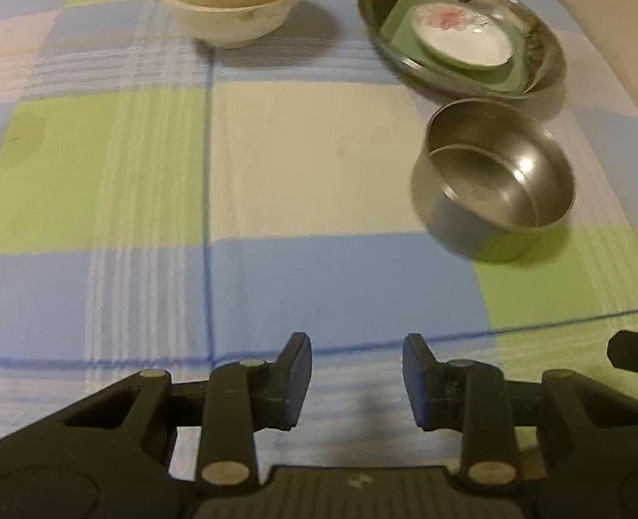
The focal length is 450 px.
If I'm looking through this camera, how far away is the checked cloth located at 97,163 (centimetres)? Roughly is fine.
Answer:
Estimated at 30 cm.
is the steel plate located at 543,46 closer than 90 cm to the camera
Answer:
yes
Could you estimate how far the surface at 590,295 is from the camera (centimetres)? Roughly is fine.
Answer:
Roughly 29 cm.
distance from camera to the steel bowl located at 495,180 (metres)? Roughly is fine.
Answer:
I'd say 0.33 m.
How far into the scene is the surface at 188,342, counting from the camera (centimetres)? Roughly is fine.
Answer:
The depth is 26 cm.
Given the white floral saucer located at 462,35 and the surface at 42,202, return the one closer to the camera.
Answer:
The surface at 42,202, it seems.
